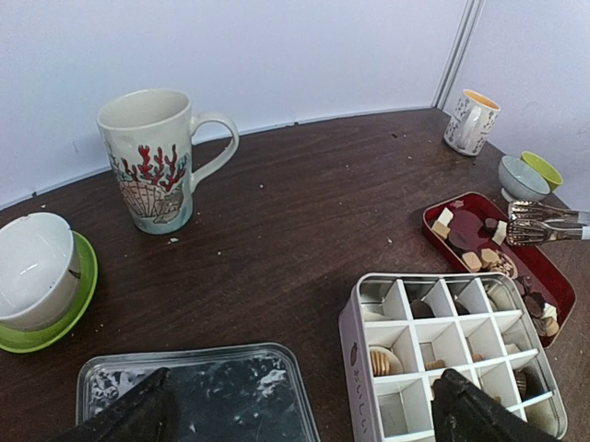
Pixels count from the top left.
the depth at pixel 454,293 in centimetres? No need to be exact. 29 centimetres.
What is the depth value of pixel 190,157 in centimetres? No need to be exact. 29 centimetres.
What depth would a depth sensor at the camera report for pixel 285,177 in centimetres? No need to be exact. 43 centimetres.
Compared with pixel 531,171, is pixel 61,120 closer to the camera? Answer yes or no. Yes.
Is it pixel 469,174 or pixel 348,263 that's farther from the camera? Pixel 469,174.
